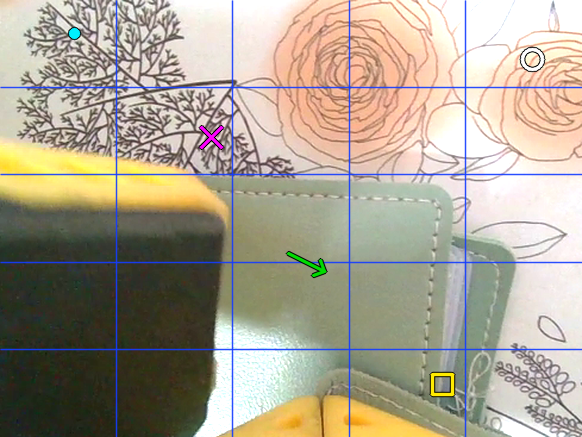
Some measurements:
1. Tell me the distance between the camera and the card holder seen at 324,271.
9.2 centimetres
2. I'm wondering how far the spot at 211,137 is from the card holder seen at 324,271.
4.6 centimetres
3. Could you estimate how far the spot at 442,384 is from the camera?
9.2 centimetres
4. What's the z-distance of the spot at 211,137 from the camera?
11.5 centimetres
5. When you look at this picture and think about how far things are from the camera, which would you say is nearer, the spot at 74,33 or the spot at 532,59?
the spot at 532,59
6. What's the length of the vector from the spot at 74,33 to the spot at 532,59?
11.1 centimetres
